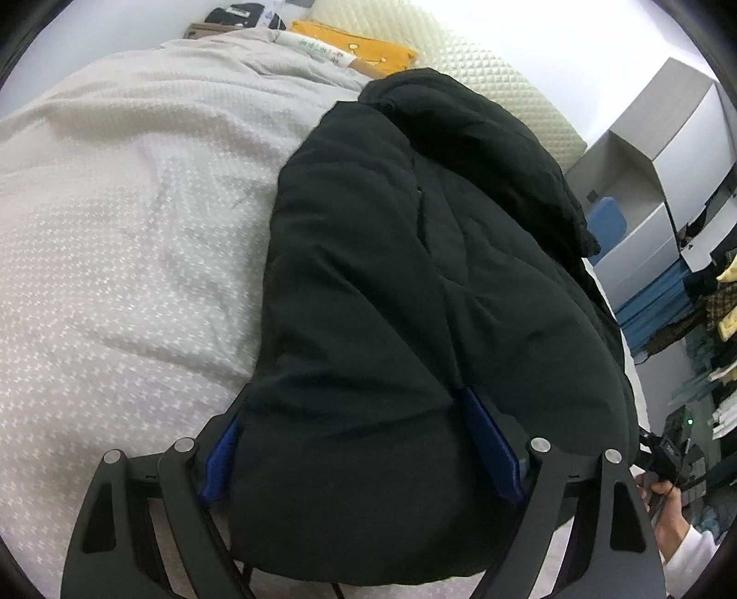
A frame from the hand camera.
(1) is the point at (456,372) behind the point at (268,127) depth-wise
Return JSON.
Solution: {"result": false}
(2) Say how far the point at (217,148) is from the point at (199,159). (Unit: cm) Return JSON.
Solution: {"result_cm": 2.2}
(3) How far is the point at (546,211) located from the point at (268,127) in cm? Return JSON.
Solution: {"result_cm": 34.0}
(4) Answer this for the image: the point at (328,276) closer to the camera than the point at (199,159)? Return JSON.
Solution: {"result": true}
